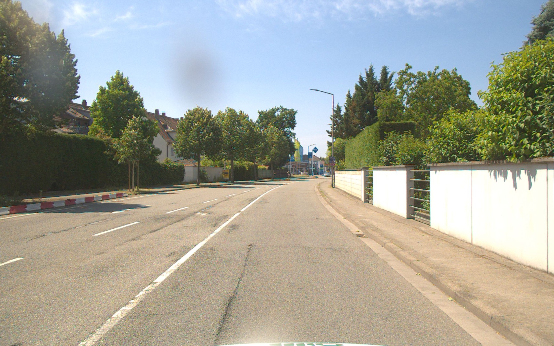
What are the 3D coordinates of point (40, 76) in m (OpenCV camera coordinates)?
(-9.87, -3.66, 19.06)

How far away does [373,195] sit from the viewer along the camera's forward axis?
2145 cm

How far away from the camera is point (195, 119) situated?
44.1 metres

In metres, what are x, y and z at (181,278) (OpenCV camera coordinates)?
(-1.44, 1.47, 6.66)

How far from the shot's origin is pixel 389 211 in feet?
55.1

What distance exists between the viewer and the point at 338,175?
130ft

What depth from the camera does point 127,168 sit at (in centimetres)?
3854

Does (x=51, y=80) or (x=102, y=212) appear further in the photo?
(x=51, y=80)

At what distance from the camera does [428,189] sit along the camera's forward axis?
47.2 feet

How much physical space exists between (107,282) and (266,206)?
1378 cm

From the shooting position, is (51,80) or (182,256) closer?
(182,256)

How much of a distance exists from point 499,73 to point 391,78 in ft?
185

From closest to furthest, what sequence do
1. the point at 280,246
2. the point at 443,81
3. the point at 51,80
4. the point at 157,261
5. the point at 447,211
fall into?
the point at 157,261
the point at 280,246
the point at 447,211
the point at 51,80
the point at 443,81

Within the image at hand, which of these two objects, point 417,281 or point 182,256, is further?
point 182,256

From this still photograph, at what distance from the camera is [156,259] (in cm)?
807

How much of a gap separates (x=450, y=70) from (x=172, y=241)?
2018 inches

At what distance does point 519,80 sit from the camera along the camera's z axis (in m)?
7.30

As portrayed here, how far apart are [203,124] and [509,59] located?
37775mm

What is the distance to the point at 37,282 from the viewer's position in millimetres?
6299

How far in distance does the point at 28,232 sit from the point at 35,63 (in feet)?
31.7

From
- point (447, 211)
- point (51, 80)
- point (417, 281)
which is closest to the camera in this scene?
point (417, 281)

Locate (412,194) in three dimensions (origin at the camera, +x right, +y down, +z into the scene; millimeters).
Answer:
(4656, 814, 16566)

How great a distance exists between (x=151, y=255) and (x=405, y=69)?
47454 millimetres
